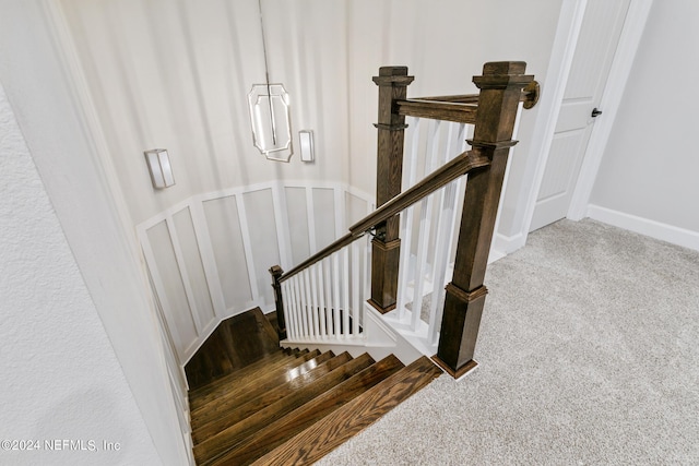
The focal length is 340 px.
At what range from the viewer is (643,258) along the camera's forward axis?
2.33 meters

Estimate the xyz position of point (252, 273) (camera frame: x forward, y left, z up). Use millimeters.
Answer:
(4379, 1254, -524)

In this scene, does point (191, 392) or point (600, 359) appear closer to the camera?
point (600, 359)

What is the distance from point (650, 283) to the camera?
2.08 meters

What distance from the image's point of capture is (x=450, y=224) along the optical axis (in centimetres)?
138

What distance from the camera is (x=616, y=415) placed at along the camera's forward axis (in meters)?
1.31

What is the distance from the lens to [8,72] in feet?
1.27

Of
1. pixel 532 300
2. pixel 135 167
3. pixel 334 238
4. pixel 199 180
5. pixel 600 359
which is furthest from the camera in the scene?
pixel 334 238

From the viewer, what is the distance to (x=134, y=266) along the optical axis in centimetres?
150

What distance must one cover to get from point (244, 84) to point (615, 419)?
149 inches

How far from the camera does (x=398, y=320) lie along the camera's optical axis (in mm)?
1789

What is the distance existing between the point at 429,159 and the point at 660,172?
2013 mm

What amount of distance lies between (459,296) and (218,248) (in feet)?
10.7

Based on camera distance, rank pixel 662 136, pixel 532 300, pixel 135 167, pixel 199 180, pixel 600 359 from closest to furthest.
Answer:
1. pixel 600 359
2. pixel 532 300
3. pixel 662 136
4. pixel 135 167
5. pixel 199 180

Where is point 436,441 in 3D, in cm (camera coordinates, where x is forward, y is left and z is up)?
(123, -32, -76)

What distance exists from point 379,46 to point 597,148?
199cm

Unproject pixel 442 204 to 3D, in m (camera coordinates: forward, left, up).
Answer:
(1.33, -0.37, 0.11)

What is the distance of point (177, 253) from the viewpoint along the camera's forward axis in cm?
337

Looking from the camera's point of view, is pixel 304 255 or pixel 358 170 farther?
pixel 304 255

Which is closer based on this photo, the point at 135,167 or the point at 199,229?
the point at 135,167

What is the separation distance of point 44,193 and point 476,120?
115cm

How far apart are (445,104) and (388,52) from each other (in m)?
1.94

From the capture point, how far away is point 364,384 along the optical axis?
1.69 m
